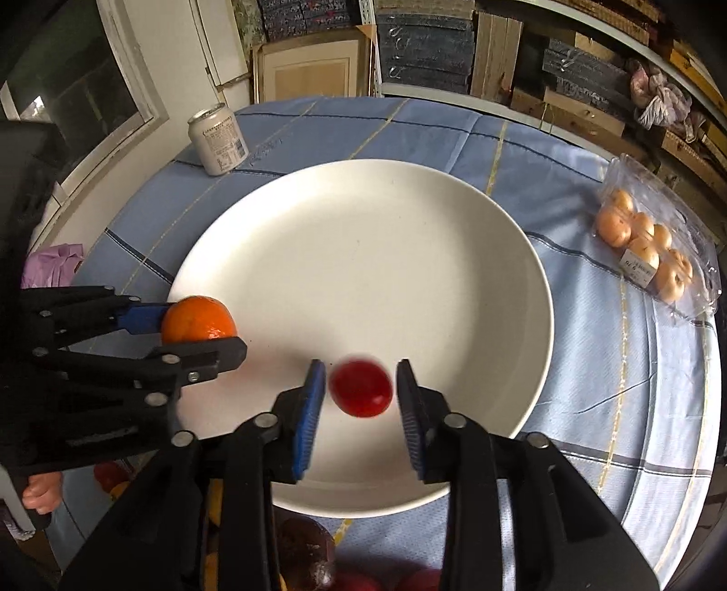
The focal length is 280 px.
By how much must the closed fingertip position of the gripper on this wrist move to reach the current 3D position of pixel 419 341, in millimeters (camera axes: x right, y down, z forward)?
(36, -11, 38)

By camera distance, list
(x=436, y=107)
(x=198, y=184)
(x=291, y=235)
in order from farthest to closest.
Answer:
1. (x=436, y=107)
2. (x=198, y=184)
3. (x=291, y=235)

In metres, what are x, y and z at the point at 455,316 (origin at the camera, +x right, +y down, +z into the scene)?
(0.061, 0.011, 0.171)

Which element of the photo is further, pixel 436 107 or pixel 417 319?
pixel 436 107

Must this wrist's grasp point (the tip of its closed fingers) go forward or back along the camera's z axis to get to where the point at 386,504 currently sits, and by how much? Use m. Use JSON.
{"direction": "back", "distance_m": 0.031}

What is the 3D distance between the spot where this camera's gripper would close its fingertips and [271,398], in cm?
6.5

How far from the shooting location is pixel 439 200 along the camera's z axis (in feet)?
0.68

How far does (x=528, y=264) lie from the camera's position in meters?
0.15

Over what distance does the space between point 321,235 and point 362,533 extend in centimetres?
21.3

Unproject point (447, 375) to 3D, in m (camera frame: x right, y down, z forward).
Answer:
(0.051, 0.044, 0.153)

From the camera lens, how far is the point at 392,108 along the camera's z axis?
347mm

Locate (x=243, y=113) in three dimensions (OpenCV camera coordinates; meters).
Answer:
(-0.228, -0.365, 0.426)

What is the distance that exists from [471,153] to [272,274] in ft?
0.84

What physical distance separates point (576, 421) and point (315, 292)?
0.665 ft

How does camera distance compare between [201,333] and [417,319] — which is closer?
[201,333]

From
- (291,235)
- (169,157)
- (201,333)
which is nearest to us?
(201,333)

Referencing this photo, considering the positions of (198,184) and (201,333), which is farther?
(198,184)

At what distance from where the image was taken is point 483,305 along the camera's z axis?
0.554ft

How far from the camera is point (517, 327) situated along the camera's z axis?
0.14 meters

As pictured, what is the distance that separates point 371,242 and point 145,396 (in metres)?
0.18

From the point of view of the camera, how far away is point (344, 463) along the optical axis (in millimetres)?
129

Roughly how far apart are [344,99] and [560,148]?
35.3 centimetres

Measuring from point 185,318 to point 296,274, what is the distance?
9.3cm

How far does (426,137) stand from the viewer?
297 mm

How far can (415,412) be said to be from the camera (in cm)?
8.1

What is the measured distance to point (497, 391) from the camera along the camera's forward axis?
5.06 inches

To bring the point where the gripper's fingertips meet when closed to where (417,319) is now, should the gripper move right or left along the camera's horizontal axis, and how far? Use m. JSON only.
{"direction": "right", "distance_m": 0.036}
